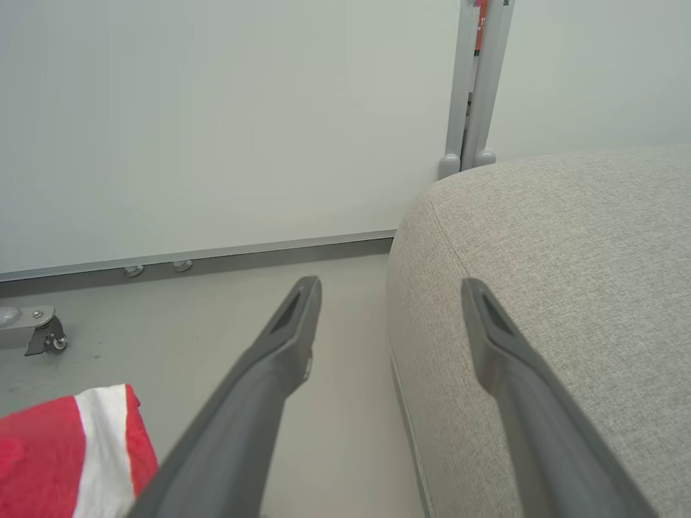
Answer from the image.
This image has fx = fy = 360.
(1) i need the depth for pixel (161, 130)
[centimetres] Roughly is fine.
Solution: About 57 cm.
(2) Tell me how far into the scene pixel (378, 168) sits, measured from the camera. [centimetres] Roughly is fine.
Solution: Around 65 cm.
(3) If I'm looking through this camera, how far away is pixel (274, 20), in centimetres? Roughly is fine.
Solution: Estimated at 49 cm.
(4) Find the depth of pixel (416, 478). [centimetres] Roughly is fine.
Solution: Maybe 45 cm.
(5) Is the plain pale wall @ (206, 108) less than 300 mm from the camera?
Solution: No
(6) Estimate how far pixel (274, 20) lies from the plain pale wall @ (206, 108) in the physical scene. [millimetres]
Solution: 165 mm or so.
